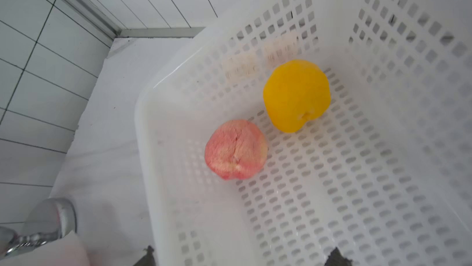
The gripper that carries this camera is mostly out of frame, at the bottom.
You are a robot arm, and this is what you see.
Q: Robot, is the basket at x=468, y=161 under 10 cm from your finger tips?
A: nope
